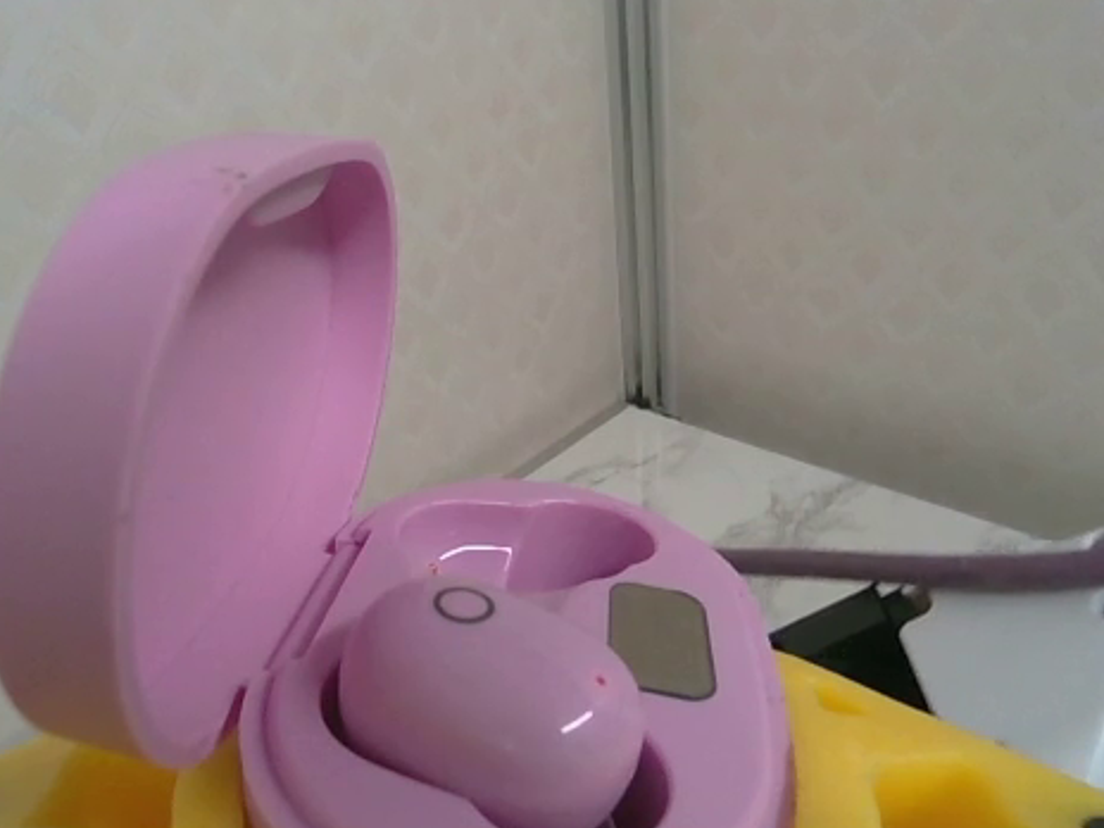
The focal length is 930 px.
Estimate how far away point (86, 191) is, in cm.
49.5
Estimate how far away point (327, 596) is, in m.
0.082
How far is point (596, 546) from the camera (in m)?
0.100
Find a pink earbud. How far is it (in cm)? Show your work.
Location: (474, 693)
Endpoints: (352, 629), (632, 776)
Size in pixels = √((632 - 352)² + (776 - 629)²) = 316 px
Physical size ≈ 2.2 cm
Distance from the camera = focal length × physical size / size in pixels = 930 × 2.2 / 316 = 6.5 cm
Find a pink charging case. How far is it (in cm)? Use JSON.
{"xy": [182, 567], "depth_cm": 7.1}
